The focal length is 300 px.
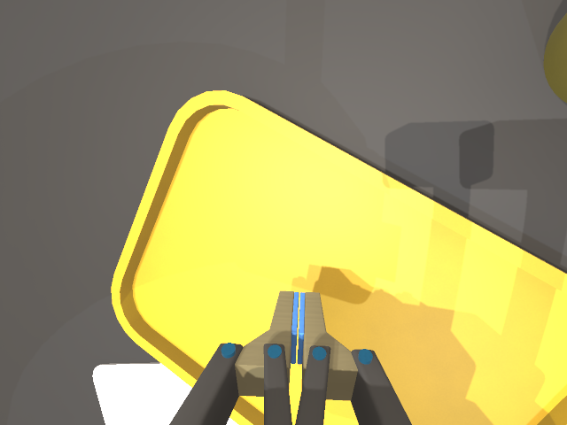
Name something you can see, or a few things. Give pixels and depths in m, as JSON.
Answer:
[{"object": "tray", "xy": [369, 273], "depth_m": 0.148}]

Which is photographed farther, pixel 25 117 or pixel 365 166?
pixel 25 117

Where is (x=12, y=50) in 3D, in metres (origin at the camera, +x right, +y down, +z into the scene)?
(-0.183, -0.111, 0.217)

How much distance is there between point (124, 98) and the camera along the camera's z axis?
0.19m

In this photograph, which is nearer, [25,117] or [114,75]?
[114,75]

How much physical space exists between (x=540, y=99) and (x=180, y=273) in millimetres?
203

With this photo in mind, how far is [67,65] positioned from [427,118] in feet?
0.73

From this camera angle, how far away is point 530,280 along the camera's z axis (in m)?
0.12

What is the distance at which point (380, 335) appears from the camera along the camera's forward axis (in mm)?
150

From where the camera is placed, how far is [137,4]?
0.18 metres

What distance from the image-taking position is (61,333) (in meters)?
0.24

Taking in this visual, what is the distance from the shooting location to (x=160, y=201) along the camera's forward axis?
0.601 feet

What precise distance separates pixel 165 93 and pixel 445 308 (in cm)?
19.1

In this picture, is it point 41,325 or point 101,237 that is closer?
point 101,237

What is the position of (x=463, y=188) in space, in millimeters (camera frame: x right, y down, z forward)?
(83, -11, 132)

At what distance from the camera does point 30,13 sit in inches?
8.14

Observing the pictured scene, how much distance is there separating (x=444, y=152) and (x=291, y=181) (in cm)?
7.5

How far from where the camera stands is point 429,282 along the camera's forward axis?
5.45 inches
